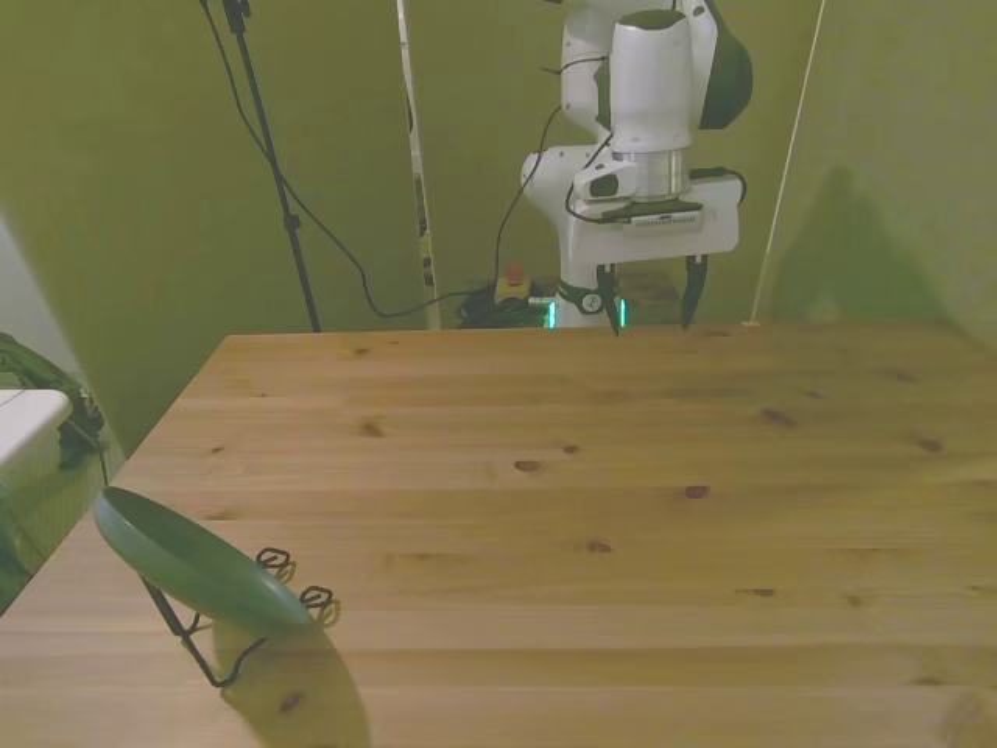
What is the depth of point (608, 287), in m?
0.735
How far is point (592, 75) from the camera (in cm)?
69.5
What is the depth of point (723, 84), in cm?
67.1
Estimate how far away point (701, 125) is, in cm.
71.2
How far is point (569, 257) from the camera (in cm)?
71.1
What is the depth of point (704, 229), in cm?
69.3
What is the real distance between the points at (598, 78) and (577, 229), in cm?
16.6
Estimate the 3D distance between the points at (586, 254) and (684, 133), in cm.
16.3
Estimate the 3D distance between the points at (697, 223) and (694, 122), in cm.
12.3
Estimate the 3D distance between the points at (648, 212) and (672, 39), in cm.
16.8
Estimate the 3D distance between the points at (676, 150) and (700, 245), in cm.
11.4
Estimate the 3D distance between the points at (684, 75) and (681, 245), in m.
0.180
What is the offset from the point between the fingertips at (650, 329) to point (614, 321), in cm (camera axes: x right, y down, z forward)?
-4.9, -0.9, -1.6
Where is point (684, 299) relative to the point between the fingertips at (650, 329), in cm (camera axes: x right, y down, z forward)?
3.6, -3.5, -2.5
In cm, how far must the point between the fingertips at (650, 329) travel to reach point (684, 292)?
6.3
